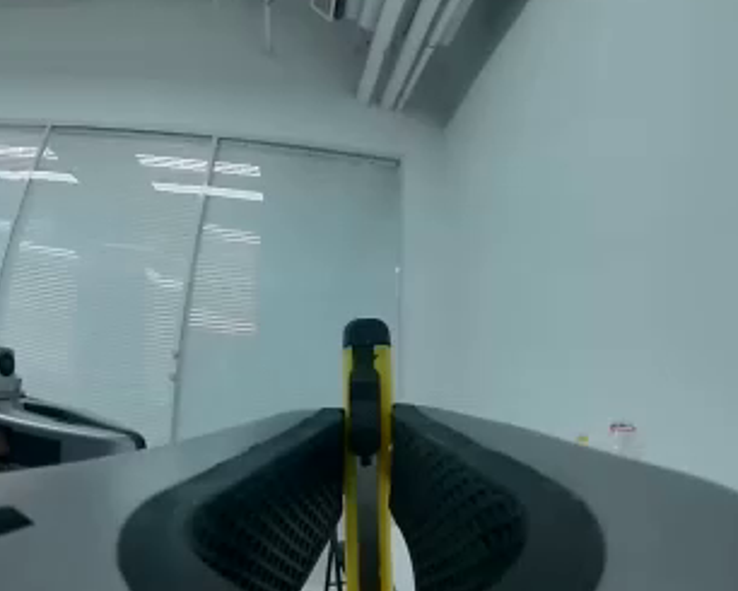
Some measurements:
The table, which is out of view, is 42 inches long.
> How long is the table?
42 inches
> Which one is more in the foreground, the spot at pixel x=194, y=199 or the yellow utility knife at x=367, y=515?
The yellow utility knife at x=367, y=515
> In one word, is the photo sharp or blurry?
Blurry
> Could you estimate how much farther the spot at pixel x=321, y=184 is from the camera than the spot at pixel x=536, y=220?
Approx. 0.78 metres
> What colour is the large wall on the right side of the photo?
The wall is a pale bluish white.
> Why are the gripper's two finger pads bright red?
They aren't red; they're black.
